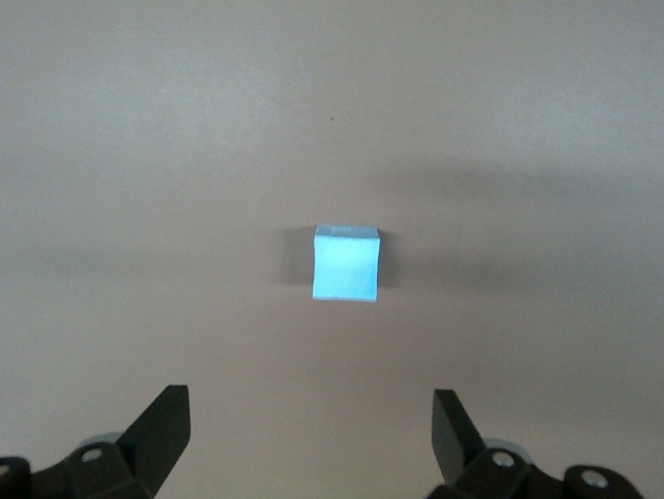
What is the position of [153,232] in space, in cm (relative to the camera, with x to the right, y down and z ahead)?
(-18.8, -1.8, 43.6)

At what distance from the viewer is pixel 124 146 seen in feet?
1.36

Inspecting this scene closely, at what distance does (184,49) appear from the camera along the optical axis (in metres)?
0.39

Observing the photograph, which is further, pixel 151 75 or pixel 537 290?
pixel 537 290

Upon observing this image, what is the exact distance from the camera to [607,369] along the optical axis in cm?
46.2

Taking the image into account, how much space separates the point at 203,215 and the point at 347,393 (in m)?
0.26

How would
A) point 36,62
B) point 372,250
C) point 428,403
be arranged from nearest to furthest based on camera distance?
point 372,250
point 36,62
point 428,403

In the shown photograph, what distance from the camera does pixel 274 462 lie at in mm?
502

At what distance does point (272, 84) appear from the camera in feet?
1.31

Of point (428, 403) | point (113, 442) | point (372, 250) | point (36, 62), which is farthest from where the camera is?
point (428, 403)

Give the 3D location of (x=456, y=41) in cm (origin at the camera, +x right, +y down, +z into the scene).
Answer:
(11.6, -19.4, 38.6)

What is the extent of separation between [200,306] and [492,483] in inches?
15.91

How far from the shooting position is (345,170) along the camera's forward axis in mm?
417

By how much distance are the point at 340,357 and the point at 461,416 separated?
0.35 meters

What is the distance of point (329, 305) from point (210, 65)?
0.27m

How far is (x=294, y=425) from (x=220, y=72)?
1.295ft

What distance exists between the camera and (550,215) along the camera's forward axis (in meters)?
0.42

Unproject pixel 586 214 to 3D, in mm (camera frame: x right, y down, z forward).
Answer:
(263, -36, 421)

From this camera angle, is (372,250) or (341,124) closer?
(372,250)

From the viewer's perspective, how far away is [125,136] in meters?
0.41

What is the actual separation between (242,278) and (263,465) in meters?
0.24

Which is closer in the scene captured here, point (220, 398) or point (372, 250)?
point (372, 250)

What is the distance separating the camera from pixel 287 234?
1.423 ft
